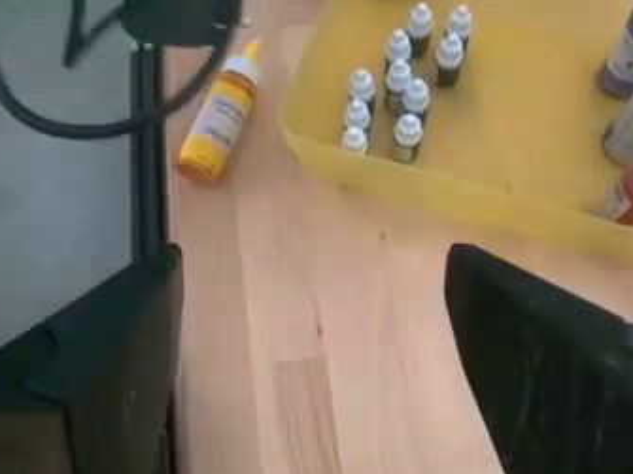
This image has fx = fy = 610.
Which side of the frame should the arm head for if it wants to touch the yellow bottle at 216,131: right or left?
left
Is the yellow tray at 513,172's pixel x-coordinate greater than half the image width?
yes
